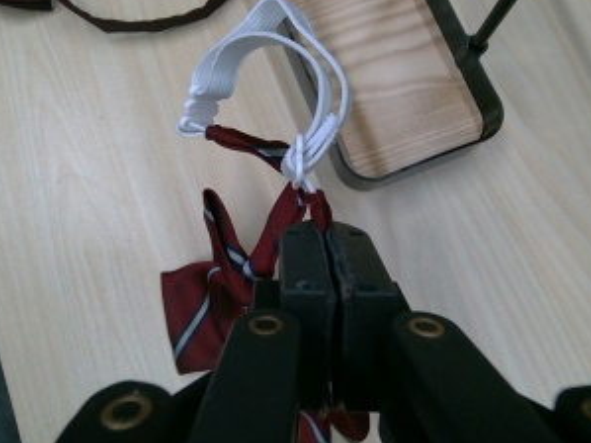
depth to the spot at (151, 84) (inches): 11
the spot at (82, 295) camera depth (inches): 10
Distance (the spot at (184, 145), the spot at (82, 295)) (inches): 4
